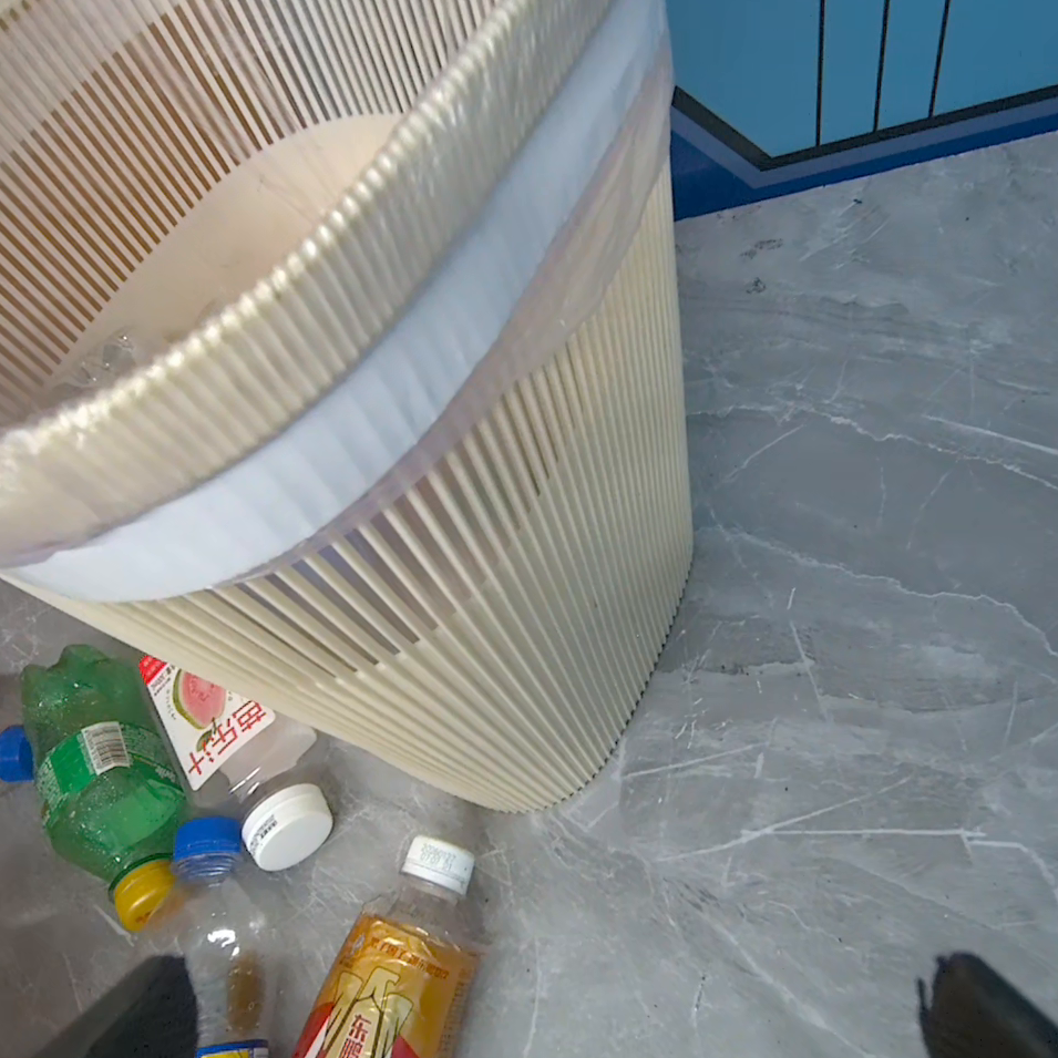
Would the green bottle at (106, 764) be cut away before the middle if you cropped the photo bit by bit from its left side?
yes
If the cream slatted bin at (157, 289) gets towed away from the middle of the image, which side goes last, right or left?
right
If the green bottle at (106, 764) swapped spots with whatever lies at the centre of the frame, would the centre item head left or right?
left
